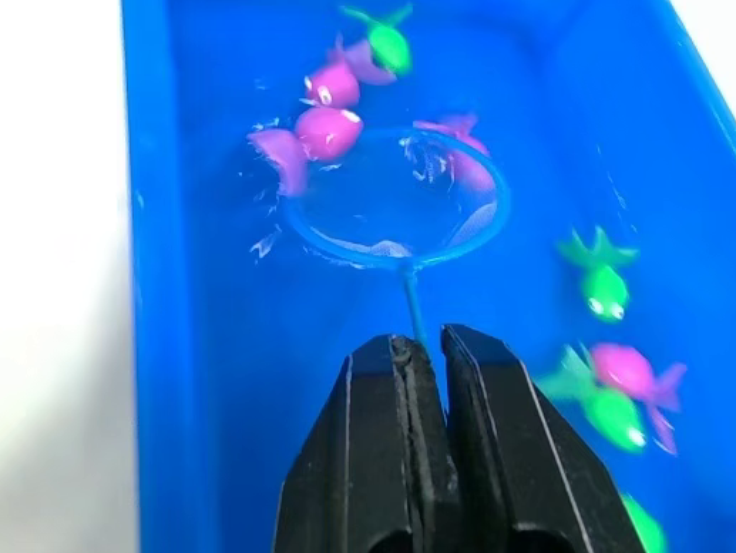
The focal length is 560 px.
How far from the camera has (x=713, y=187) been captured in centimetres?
18.6

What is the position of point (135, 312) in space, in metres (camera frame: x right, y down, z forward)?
(-0.043, 0.007, 0.105)

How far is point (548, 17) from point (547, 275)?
126 mm

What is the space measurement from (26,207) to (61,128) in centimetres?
3.1

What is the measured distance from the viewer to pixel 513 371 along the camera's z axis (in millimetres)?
74

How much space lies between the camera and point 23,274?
0.165 m

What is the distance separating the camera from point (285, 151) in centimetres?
18.0

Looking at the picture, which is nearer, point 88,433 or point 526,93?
point 88,433

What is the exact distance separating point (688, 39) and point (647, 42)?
0.014m

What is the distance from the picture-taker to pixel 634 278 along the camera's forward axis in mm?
211

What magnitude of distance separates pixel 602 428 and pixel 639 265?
0.070m

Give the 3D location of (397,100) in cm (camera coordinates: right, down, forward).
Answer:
(1.2, -6.9, 22.1)

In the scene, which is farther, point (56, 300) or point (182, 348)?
point (56, 300)

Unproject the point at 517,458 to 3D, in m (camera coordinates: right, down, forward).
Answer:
(0.017, 0.021, 0.062)

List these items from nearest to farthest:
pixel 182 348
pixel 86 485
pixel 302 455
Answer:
pixel 302 455, pixel 182 348, pixel 86 485

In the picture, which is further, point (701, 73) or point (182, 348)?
point (701, 73)

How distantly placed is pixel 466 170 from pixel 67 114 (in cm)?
13.8

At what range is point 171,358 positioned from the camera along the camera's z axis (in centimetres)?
10.2

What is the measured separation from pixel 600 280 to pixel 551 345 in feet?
0.110

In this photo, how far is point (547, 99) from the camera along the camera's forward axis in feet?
0.817

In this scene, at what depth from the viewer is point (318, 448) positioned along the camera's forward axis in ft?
0.219

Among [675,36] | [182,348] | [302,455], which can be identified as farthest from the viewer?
[675,36]

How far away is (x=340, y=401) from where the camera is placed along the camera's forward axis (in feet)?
0.233
